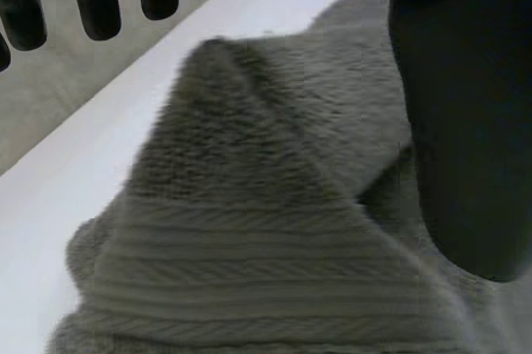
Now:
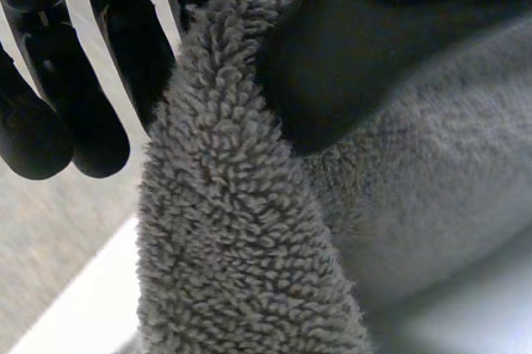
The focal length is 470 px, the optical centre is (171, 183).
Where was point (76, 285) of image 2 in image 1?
out of view
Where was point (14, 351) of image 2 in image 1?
out of view
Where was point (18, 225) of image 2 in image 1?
out of view
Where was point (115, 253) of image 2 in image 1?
out of view
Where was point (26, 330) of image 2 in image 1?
out of view
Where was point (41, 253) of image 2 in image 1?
out of view
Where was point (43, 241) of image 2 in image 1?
out of view
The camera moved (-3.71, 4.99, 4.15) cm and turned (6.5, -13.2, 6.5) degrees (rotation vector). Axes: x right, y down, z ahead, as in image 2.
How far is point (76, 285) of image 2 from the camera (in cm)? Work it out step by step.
Same point in image 1: out of view, so can't triangulate
Depth by eye ≈ 63.7 cm
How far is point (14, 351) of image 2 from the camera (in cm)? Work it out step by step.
Same point in image 1: out of view, so can't triangulate
Depth by eye ≈ 62.8 cm
